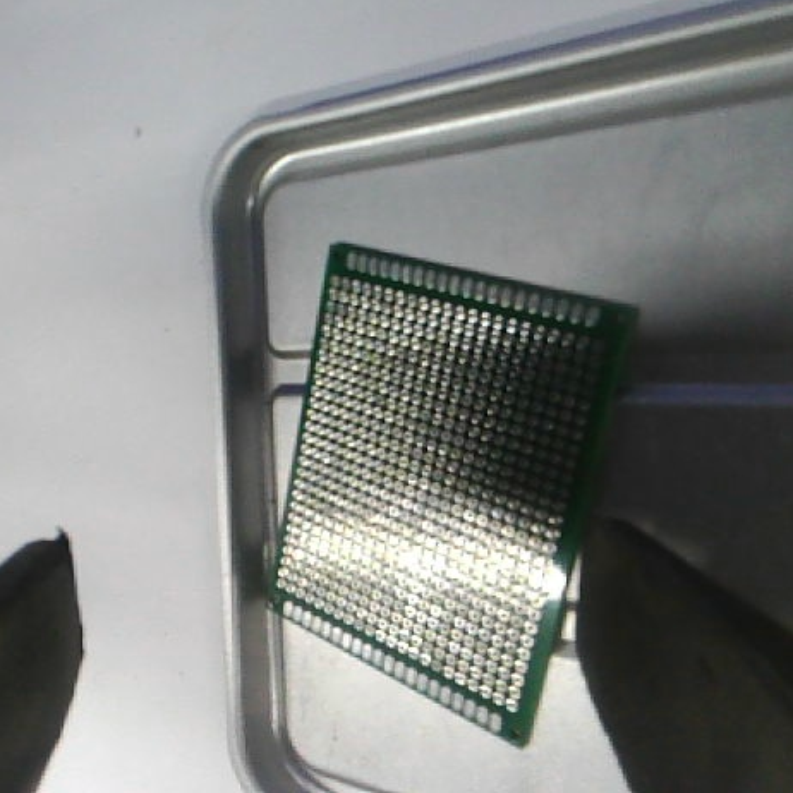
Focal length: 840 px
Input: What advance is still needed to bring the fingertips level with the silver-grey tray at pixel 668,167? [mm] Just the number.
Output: 36
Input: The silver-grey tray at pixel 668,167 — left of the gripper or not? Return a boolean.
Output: False
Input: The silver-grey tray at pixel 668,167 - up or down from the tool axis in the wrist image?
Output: up
